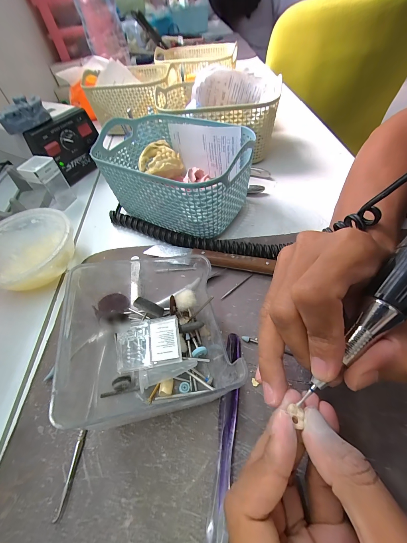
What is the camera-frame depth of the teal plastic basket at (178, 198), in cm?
27.7
